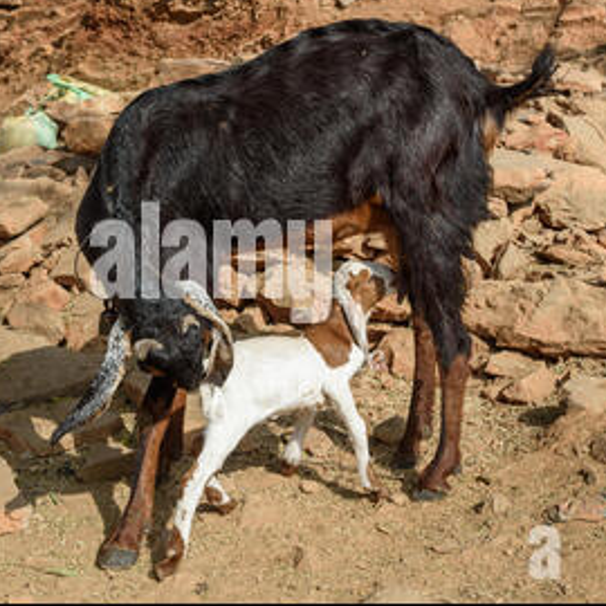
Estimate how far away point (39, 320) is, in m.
5.789
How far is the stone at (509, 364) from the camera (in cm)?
496.9
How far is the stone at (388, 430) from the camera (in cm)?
462.5
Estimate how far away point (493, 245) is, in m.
5.598
